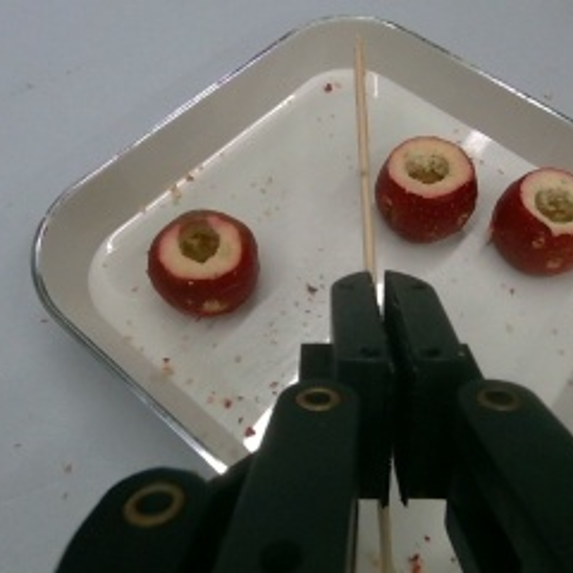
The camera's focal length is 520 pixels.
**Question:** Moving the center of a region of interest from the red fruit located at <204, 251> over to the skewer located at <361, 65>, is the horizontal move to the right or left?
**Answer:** Right

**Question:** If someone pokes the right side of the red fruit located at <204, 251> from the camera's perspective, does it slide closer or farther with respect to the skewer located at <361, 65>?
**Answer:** Farther

